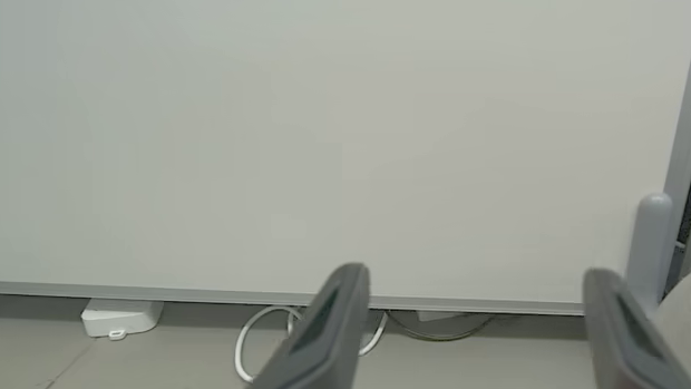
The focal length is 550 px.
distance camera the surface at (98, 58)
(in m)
0.662 m

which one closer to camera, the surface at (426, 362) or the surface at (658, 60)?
the surface at (658, 60)

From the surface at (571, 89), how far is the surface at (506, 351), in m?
0.360 m

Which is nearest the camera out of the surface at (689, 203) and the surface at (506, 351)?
the surface at (689, 203)

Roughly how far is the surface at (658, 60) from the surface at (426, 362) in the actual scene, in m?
0.459 m

